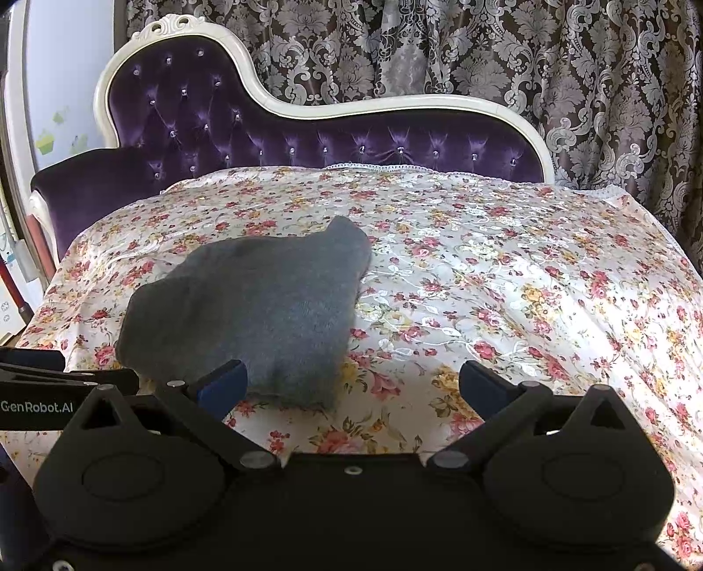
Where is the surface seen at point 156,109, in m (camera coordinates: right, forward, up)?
(-0.536, 0.662, 0.479)

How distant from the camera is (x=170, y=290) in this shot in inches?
9.43

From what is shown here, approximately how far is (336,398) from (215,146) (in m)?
0.812

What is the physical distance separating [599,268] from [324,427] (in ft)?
1.322

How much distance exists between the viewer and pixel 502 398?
0.299ft

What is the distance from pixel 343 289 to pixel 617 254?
434 mm

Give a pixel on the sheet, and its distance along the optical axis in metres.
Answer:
[548, 286], 0.342 metres

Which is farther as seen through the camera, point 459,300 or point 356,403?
point 459,300

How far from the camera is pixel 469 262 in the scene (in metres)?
0.374

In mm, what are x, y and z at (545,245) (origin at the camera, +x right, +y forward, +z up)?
(267, 405, 60)

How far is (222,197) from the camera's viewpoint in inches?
23.66

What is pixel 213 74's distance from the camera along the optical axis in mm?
680

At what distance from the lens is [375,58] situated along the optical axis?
2.115 feet

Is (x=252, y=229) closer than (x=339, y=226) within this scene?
No

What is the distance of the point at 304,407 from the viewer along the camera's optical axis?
20.4 cm

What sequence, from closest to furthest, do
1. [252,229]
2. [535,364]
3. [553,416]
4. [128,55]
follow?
[553,416] → [535,364] → [252,229] → [128,55]

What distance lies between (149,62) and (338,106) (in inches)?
22.03

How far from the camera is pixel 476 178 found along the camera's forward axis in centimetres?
63.7
